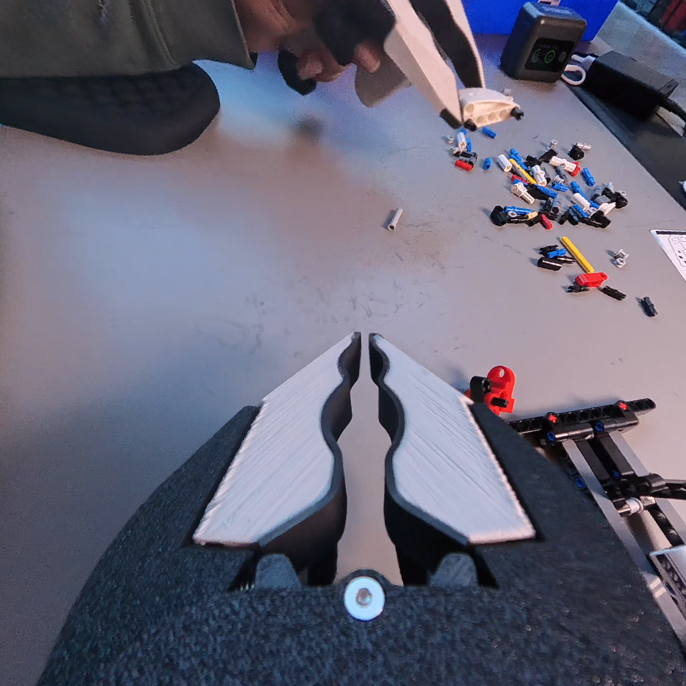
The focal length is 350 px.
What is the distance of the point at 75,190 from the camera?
0.825ft

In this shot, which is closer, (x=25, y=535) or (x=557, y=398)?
(x=25, y=535)

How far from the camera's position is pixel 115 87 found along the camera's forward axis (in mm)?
292

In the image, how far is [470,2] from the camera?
48.6 centimetres

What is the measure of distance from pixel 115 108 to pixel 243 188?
0.326 feet

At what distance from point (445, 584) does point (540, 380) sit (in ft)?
0.62

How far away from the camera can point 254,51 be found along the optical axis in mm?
301

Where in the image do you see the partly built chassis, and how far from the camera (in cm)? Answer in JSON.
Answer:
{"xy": [606, 443], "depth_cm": 17.6}

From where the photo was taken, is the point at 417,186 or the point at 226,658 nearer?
the point at 226,658

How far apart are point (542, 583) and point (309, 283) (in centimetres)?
20.2

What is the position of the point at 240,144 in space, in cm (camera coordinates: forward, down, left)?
(30.5, -15.7, 8.0)

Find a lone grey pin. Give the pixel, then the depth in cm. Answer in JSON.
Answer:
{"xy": [393, 220], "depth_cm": 26.9}

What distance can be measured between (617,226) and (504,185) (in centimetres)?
10.8

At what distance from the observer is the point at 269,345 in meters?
0.20

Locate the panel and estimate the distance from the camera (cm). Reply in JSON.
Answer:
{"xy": [488, 106], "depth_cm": 23.6}

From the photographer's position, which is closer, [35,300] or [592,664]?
[592,664]

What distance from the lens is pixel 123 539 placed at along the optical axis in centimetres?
6.4

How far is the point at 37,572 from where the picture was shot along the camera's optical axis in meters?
0.13

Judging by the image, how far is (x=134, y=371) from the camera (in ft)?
0.60

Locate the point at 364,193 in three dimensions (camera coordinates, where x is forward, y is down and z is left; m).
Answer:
(0.290, -0.117, -0.019)
